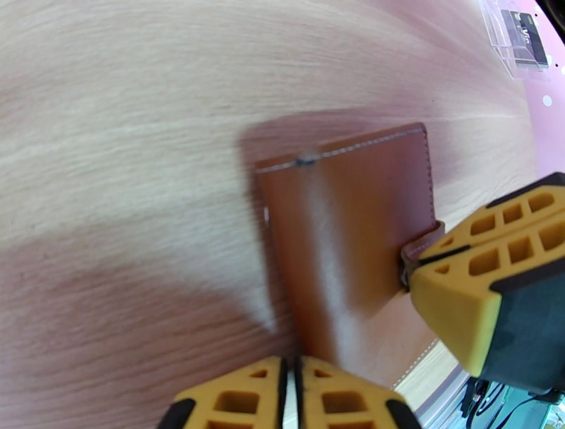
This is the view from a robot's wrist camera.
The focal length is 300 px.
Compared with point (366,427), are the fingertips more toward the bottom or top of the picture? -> Top.
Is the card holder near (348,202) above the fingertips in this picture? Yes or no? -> Yes.
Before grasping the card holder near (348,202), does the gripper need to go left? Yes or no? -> No.
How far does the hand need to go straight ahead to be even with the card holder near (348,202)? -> ~1.9 cm.
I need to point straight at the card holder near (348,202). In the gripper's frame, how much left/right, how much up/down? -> 1.6 cm to the right, 5.0 cm up.
